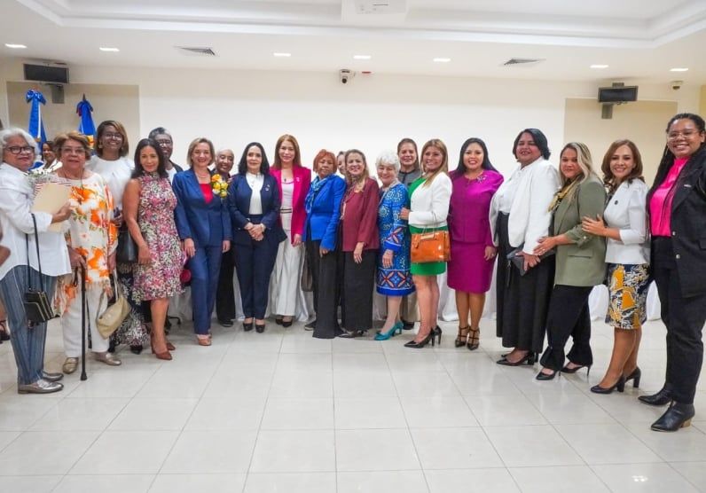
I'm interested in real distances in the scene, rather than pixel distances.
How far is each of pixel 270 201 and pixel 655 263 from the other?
8.75 ft

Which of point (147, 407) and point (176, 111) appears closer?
point (147, 407)

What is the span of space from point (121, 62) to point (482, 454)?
617 centimetres

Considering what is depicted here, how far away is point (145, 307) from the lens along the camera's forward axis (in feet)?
12.2

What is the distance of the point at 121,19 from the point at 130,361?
316 centimetres

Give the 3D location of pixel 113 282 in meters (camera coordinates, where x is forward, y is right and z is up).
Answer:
(3.37, -1.58, -0.24)

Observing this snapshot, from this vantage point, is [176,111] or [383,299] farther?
[176,111]

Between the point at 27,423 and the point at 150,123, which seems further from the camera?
the point at 150,123

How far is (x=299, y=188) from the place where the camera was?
4.20m

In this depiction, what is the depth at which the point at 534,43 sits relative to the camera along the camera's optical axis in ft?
16.5

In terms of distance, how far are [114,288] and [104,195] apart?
0.63 meters

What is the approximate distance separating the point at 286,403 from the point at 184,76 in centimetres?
527

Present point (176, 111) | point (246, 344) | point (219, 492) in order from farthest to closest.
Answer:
point (176, 111) > point (246, 344) > point (219, 492)

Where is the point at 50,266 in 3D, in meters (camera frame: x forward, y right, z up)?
(2.86, -1.69, -0.11)

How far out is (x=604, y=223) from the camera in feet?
9.63

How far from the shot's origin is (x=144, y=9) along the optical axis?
15.0ft

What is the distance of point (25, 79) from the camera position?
6.36 metres

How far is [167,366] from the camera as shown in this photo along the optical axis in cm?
345

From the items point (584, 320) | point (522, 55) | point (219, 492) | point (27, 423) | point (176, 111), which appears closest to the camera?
point (219, 492)

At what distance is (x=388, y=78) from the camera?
692 cm

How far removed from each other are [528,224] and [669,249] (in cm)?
80

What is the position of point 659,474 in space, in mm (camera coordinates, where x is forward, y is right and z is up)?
(2234, 1340, -999)

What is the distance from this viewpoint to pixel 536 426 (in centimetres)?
265
